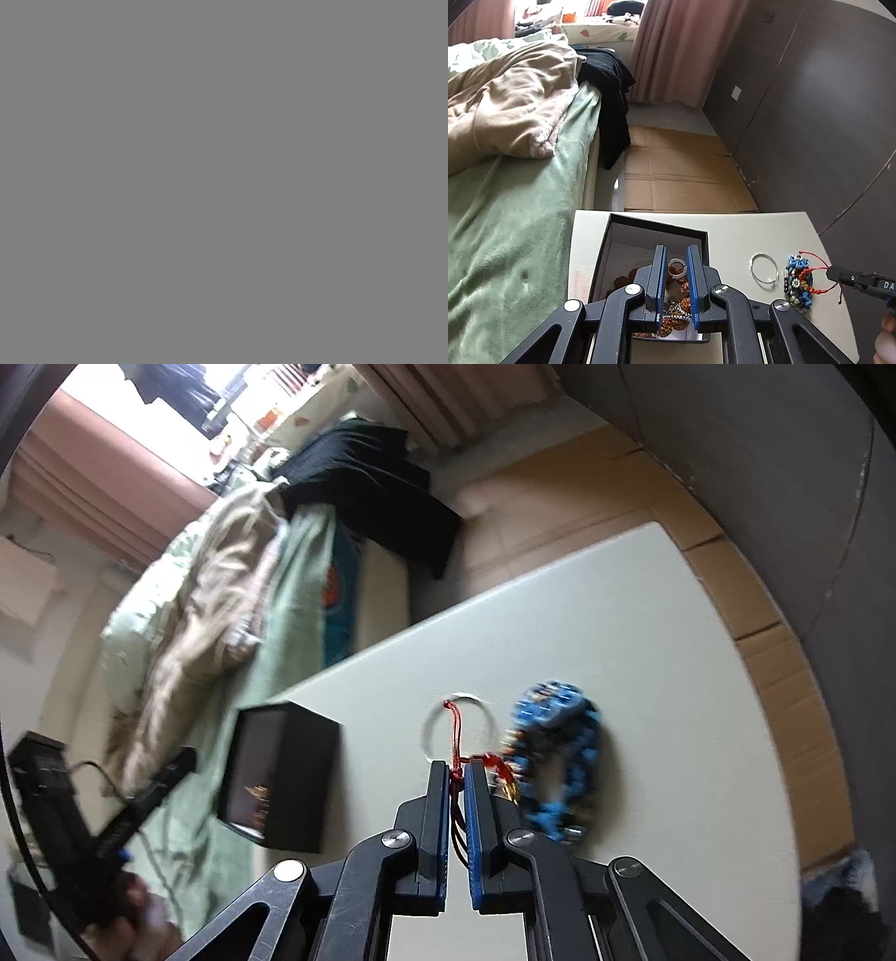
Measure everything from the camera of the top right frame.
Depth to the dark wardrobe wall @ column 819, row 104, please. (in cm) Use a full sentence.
From the viewpoint of this photo, the dark wardrobe wall @ column 819, row 104 is 62.4 cm away.

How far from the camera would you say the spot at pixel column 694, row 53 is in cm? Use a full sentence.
From where the picture was taken, the spot at pixel column 694, row 53 is about 127.6 cm away.

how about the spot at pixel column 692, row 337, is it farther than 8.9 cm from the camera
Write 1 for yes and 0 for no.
1

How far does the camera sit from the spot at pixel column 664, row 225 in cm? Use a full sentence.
The spot at pixel column 664, row 225 has a depth from the camera of 20.5 cm.

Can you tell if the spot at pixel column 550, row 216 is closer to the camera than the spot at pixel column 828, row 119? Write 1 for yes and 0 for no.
1

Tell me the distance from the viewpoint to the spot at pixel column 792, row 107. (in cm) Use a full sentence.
The camera is separated from the spot at pixel column 792, row 107 by 77.7 cm.

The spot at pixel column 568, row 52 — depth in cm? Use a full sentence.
Relative to the camera, the spot at pixel column 568, row 52 sits at a depth of 51.8 cm.

